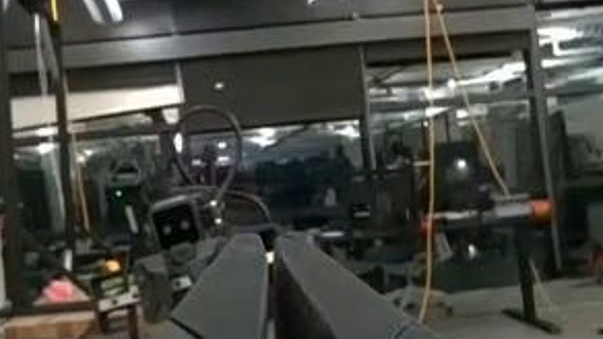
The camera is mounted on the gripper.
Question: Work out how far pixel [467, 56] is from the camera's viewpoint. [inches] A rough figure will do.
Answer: It's 192 in away.

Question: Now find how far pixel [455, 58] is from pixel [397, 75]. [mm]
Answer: My estimate is 447 mm.

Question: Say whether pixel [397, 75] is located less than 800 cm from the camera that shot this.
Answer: Yes.

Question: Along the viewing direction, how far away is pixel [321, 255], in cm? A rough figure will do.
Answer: About 10 cm.

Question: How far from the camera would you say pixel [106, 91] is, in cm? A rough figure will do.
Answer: Looks like 433 cm.

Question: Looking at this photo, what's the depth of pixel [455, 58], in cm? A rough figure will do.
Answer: The camera is 486 cm from pixel [455, 58].

